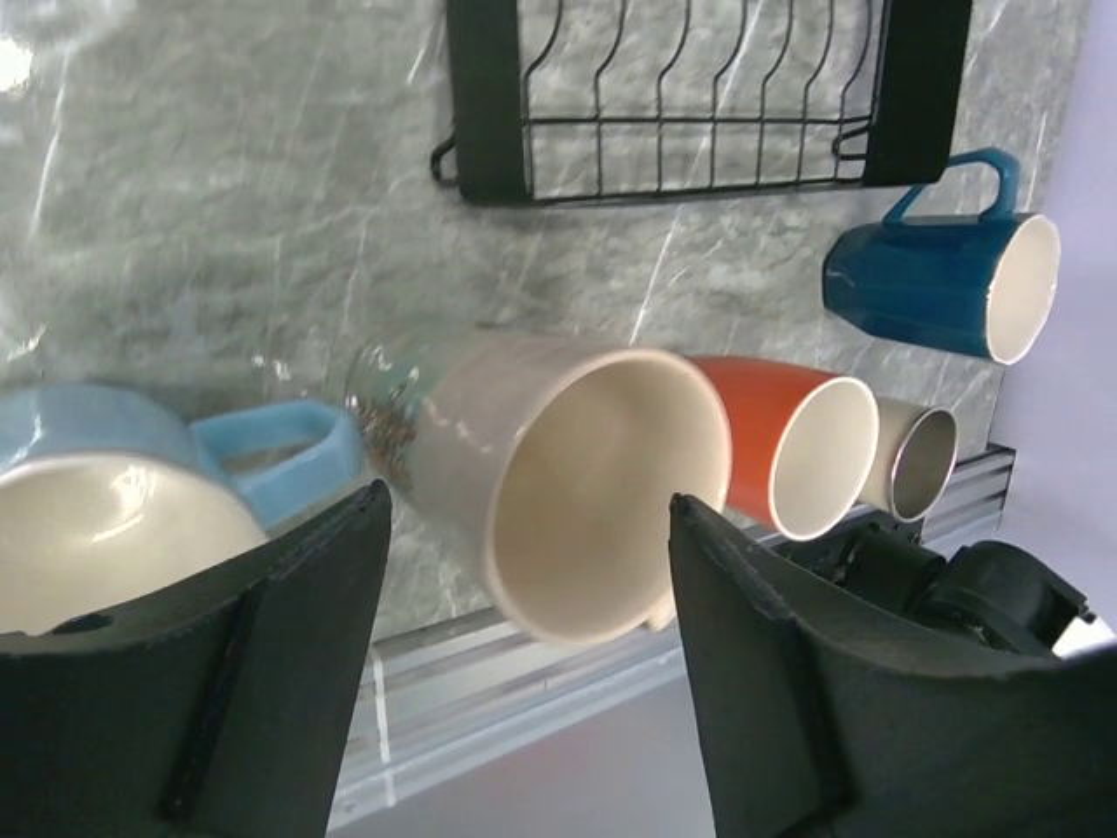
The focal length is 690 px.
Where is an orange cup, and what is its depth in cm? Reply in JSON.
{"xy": [786, 419], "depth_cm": 30.4}
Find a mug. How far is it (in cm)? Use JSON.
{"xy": [955, 283], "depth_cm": 37.1}
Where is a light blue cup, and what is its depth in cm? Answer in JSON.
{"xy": [63, 419], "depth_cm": 16.7}
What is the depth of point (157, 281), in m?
0.239
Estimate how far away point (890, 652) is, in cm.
6.6
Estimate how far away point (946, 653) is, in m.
0.065
